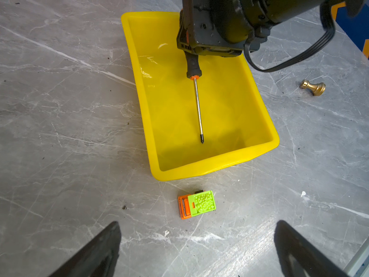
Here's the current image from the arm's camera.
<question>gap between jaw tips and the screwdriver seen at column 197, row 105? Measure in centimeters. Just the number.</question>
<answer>20.3</answer>
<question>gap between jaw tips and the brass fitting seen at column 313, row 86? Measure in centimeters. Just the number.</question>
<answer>41.3</answer>
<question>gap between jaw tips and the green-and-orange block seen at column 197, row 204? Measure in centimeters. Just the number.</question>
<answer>13.0</answer>
